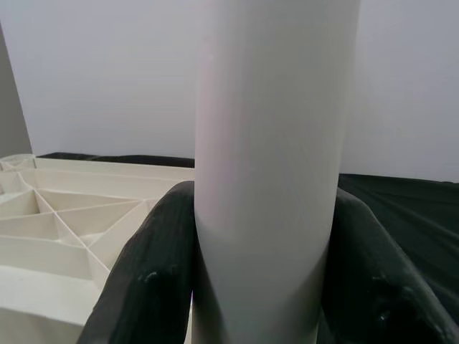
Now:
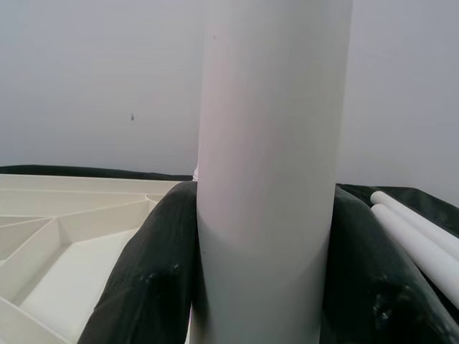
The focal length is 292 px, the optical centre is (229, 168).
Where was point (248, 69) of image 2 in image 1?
[211, 85]
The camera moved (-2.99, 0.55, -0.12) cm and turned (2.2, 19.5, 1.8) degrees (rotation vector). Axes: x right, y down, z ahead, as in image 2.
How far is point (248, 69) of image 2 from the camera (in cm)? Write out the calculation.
Match in image 1: (211, 85)
Lens distortion: small
Without the rotation = (211, 85) rotated by (-2.2, -19.5, -1.8) degrees = (103, 93)
Shift in x = 103 - 248 = -145 px
Pixels from centre = 103 - 229 = -126 px
Depth = (focal length * move right - pixels from centre * move ahead) / shift = (292 * (-2.99) - (-126) * (-0.12)) / (-145) = (-873.08 - 15.12) / (-145) = -888.2 / (-145) = 6.1 cm
